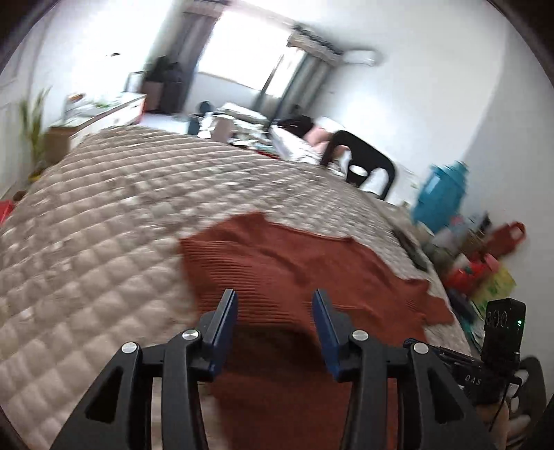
How far is the spot at column 115, row 321 from where the picture was taken? Round it. 13 cm.
Of the spot at column 117, row 343 and the spot at column 215, row 278, which sits deeper in the scene? The spot at column 215, row 278.
Work out how far the spot at column 161, row 234 is from the camera's viewpoint. Round it. 22 cm.
What's the depth of the spot at column 147, row 312 in this frame? Round it. 15 cm.
Give me the depth of the spot at column 295, row 59. Round it. 303 cm.
